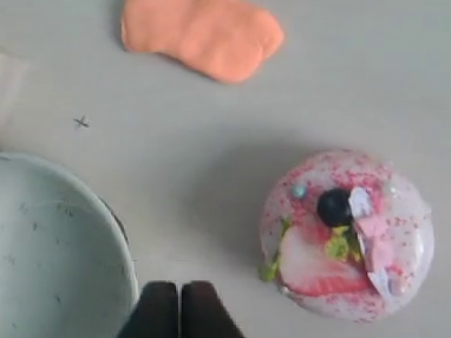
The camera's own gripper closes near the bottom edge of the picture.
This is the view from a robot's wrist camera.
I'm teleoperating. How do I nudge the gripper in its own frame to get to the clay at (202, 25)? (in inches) Should be 0.6 in to the right, 1.5 in up and 7.3 in forward.
